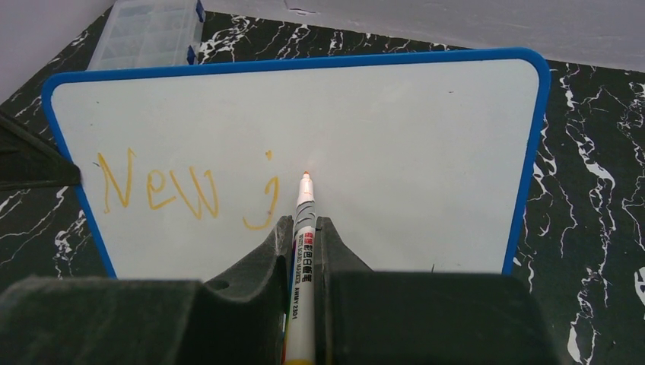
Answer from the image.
Say the depth of the point at (441,226). In inches, please. Tell me briefly.
Around 8.6 inches.
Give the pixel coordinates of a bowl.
I don't see the bowl anywhere in the frame.
Give the pixel coordinates of the white marker.
(304,199)
At what distance from the camera does the whiteboard at (411,129) appear in inches? Answer in a sentence.
The whiteboard at (411,129) sits about 7.6 inches away.
